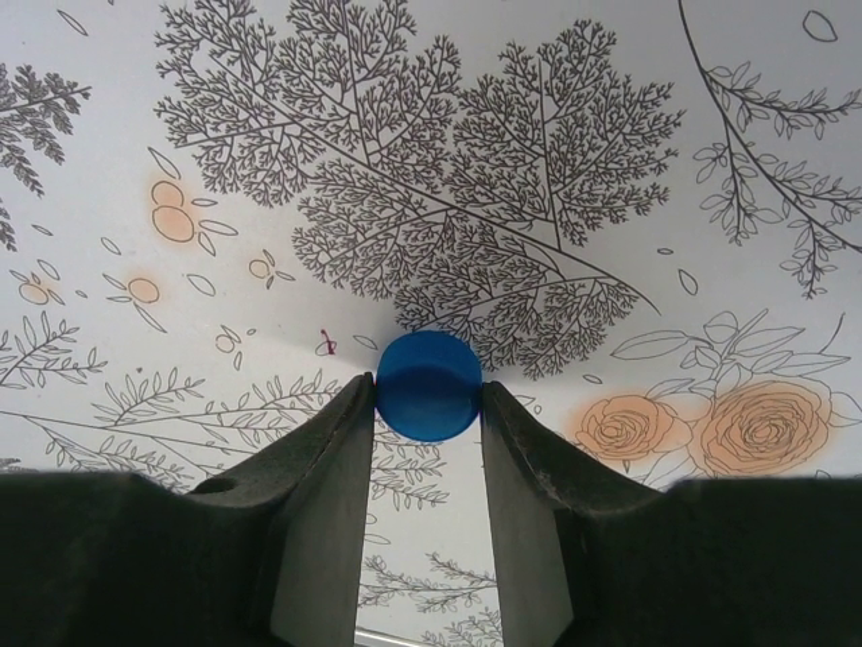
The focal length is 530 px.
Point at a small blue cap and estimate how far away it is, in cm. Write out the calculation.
Position in the image: (427, 384)
Opposite edges: (426, 441), (431, 331)
Apparent size = sqrt((431 - 426)^2 + (441 - 331)^2) = 110 px
Physical size ≈ 3.0 cm
Distance from the camera = focal length * physical size / apparent size = 530 * 3.0 / 110 = 14.5 cm
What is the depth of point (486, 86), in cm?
11.7
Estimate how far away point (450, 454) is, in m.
0.172
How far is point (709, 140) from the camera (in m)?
0.120
